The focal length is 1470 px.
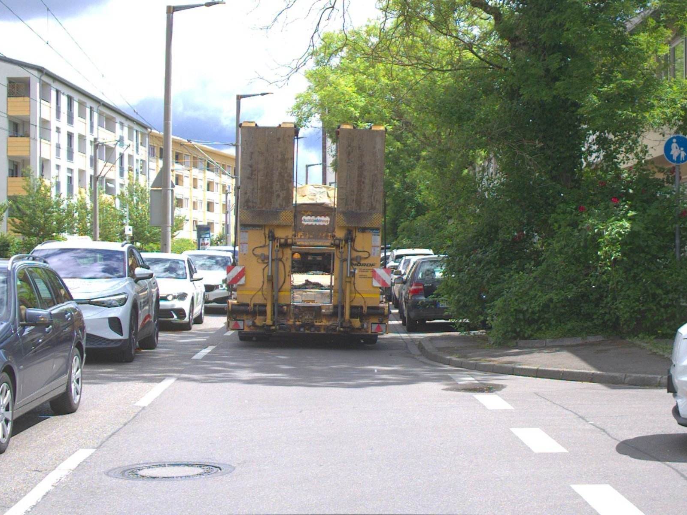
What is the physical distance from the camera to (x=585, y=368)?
18.0 metres

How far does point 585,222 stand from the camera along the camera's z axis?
2182cm

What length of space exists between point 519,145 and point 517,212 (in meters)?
1.02

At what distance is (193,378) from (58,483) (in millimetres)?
8061

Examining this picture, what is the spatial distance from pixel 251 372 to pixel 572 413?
19.9ft

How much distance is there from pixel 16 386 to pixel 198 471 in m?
1.52

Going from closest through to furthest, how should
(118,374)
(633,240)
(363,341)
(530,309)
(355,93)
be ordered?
(118,374) → (633,240) → (530,309) → (363,341) → (355,93)

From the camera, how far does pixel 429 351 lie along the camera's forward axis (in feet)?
78.6

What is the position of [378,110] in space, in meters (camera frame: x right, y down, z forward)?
(1.17, -4.85, 48.90)

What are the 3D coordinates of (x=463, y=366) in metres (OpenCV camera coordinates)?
(1.62, 1.46, 19.74)

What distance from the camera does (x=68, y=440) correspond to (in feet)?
40.2

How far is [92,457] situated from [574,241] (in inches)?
462

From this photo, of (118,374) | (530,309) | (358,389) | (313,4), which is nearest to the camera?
(358,389)

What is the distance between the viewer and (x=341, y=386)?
17.0 metres

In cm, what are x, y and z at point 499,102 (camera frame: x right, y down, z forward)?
(245, -242, 2315)

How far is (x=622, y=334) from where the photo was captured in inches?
830

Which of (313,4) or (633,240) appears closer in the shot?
(633,240)

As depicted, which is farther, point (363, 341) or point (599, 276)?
point (363, 341)

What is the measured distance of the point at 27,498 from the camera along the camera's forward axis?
9.36 metres

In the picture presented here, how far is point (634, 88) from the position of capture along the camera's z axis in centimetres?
2038

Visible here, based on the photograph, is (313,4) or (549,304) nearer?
(549,304)

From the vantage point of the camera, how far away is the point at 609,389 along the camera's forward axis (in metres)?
16.6

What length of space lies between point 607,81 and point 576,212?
2.05 m
